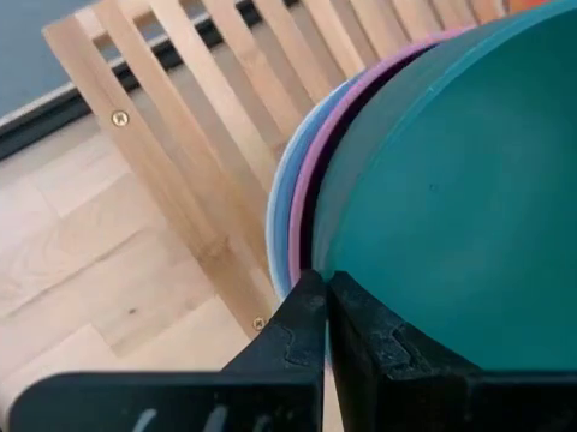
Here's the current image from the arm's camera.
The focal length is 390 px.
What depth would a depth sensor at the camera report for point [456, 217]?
It's roughly 16.1 cm from the lens.
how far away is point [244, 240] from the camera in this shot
I'd estimate 22.9 cm.
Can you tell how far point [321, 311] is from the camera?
Close to 7.7 cm.
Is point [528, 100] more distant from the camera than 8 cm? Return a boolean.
True
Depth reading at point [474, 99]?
I'd say 13.7 cm.
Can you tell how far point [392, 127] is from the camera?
It's 8.9 cm away.
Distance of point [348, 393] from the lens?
It's roughly 8.1 cm from the lens.
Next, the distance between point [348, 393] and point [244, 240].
About 15.5 cm.
